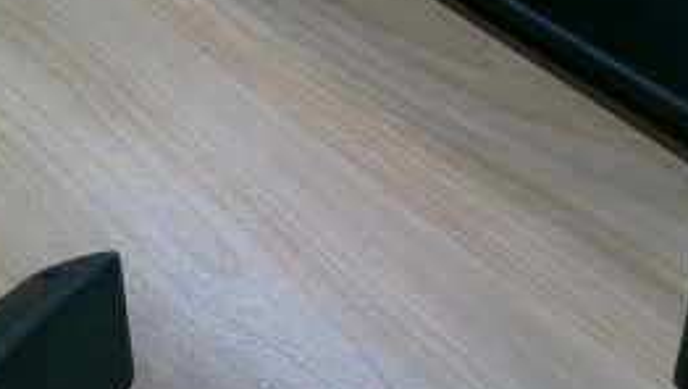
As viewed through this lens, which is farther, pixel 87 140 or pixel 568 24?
pixel 568 24

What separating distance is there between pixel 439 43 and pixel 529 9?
0.026 metres

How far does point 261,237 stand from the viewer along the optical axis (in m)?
0.094

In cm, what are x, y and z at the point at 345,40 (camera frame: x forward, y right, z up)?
(13.5, 0.0, 3.6)

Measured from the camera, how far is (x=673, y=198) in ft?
0.420

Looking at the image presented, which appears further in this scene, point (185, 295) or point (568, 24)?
point (568, 24)

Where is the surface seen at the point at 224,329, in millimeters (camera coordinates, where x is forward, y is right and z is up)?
(82, -17, -20)

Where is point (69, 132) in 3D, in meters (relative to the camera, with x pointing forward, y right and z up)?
(0.098, -0.047, 0.010)

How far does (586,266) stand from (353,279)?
47 millimetres

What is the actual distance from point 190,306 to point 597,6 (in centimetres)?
13.8

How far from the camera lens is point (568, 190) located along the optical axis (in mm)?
121

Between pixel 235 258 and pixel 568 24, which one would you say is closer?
pixel 235 258

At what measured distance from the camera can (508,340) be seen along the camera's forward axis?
0.093 metres

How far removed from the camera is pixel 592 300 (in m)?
0.103

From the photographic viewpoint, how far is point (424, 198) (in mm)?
109

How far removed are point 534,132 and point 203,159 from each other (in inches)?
2.93

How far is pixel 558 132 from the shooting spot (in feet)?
0.436

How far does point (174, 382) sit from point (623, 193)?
101mm

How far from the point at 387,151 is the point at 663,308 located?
0.060 metres

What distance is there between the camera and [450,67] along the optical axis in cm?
13.9

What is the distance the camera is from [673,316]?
0.105m
